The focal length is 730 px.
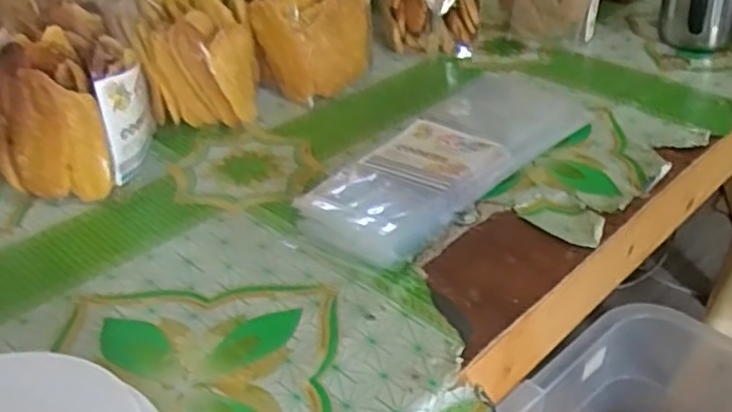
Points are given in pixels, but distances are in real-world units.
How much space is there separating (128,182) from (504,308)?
0.280m

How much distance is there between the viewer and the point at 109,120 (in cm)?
49.9

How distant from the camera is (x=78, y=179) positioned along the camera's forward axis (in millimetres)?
518

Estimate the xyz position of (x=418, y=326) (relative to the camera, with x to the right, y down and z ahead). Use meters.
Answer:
(0.029, 0.067, 0.397)

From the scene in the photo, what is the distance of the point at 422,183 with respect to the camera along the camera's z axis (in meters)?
0.477

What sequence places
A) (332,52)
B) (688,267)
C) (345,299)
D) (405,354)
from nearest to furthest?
(405,354) < (345,299) < (332,52) < (688,267)

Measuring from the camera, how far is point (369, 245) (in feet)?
1.472

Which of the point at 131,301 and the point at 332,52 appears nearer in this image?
the point at 131,301

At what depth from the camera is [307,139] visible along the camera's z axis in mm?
593

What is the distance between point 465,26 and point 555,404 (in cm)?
36.1

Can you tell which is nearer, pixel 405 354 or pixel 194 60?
pixel 405 354

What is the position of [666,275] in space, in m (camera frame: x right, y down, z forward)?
(0.562, 0.129, 1.291)

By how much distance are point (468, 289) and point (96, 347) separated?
20.6 centimetres

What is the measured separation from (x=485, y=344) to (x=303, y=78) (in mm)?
314

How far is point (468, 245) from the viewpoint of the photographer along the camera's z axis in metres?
0.456

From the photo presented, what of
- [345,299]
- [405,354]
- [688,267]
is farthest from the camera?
[688,267]

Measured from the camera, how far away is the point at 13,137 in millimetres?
510

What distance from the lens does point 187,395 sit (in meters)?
0.379

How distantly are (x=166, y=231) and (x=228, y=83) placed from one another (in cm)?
13.7

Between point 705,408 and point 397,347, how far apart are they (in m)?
0.366

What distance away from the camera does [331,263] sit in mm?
449

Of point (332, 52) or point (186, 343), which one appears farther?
point (332, 52)

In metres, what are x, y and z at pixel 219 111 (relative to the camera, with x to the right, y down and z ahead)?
(-0.109, -0.070, 0.593)
